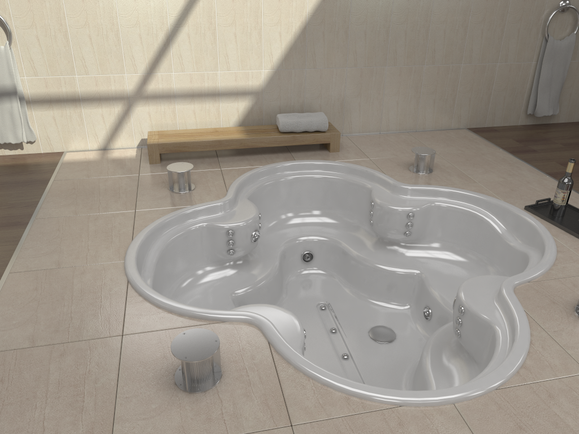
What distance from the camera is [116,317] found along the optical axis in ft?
6.11

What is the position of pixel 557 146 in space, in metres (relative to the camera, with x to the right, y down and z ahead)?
(1.95, -0.51, 3.66)

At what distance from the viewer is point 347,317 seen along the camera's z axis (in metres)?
2.88

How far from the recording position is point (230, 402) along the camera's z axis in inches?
59.7

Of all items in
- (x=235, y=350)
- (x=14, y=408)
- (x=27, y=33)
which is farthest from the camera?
(x=27, y=33)

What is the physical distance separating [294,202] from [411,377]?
1.35m

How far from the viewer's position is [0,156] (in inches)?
131

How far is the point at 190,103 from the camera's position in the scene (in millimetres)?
3450

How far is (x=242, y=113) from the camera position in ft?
11.7

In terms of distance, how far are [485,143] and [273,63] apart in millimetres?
1657

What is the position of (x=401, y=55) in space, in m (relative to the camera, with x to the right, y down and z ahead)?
(0.81, -1.17, 3.63)

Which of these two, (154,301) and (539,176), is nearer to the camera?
(154,301)

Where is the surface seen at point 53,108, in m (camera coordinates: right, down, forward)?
(-1.54, -0.71, 3.27)

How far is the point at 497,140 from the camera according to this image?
3749 millimetres

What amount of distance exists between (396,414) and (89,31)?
284cm

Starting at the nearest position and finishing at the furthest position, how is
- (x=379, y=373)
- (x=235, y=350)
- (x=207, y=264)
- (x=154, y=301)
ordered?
(x=235, y=350) → (x=154, y=301) → (x=379, y=373) → (x=207, y=264)

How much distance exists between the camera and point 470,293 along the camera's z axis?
83.0 inches

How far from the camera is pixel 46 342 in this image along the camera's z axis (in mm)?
1738

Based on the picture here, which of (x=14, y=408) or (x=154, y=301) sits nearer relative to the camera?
(x=14, y=408)

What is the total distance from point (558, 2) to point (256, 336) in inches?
138

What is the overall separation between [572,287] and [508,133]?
2151 millimetres

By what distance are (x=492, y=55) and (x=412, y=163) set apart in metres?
1.22

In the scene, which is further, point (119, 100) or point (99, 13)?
point (119, 100)
